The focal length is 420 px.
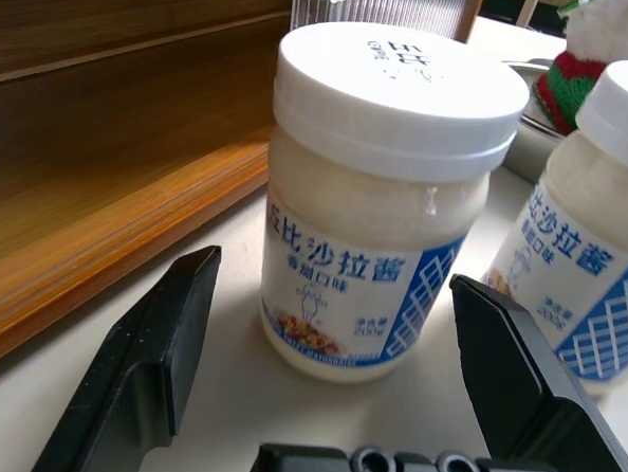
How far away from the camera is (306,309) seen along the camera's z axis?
116 mm

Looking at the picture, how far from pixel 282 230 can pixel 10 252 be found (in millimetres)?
102

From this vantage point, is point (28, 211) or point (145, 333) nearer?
point (145, 333)

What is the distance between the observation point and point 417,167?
8.6cm

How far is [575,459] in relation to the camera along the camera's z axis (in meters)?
0.07

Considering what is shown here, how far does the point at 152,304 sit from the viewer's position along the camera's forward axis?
0.260 ft

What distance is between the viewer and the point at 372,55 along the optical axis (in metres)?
0.10

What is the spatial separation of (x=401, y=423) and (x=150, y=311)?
0.275 feet

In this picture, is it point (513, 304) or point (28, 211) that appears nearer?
point (513, 304)

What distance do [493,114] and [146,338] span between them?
7.4 cm

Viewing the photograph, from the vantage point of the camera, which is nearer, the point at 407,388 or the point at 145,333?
the point at 145,333

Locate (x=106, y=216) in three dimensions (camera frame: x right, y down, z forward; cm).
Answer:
(-7.9, -0.7, 15.8)

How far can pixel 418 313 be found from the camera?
0.12m

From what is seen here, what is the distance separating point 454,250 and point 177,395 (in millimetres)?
75

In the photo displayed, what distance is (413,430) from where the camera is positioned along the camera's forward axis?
0.12 meters

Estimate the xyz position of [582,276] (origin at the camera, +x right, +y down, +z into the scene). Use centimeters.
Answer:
(7.8, 1.2, 12.0)

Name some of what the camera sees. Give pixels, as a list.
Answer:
- cabinet (123, 147)

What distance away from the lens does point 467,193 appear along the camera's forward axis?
0.10 meters
